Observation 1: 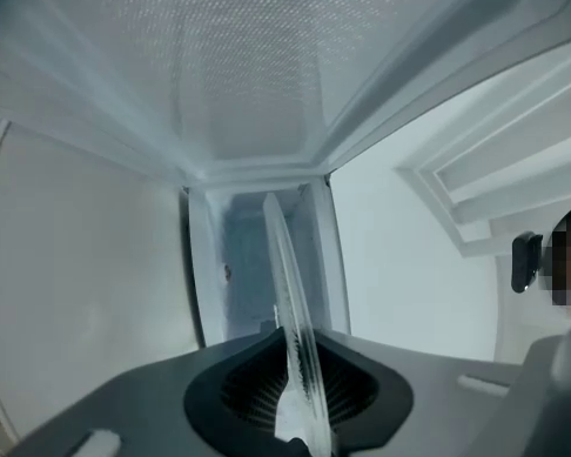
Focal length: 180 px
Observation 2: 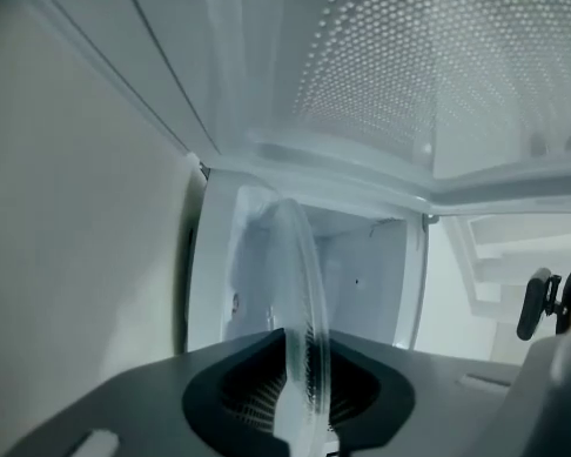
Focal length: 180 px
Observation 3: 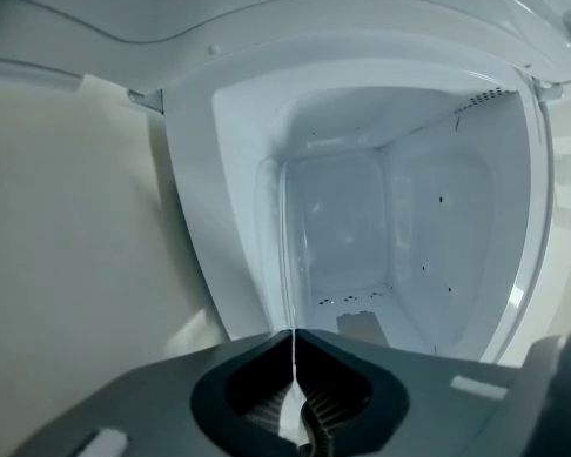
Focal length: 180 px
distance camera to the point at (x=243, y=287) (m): 0.089
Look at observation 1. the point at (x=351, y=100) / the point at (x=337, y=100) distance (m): 0.010
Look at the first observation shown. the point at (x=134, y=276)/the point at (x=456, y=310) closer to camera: point at (x=134, y=276)
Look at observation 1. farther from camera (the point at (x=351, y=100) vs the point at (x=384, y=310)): point at (x=384, y=310)
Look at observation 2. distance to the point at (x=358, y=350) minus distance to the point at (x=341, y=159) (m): -0.044
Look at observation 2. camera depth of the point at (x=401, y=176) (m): 0.112
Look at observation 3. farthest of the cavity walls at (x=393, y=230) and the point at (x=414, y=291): cavity walls at (x=393, y=230)
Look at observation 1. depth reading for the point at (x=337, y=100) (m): 0.116
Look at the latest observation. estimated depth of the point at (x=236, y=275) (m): 0.087
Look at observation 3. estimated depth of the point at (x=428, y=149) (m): 0.169
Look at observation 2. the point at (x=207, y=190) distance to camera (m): 0.140
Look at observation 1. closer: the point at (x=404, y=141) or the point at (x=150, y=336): point at (x=150, y=336)
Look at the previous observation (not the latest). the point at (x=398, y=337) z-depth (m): 0.147
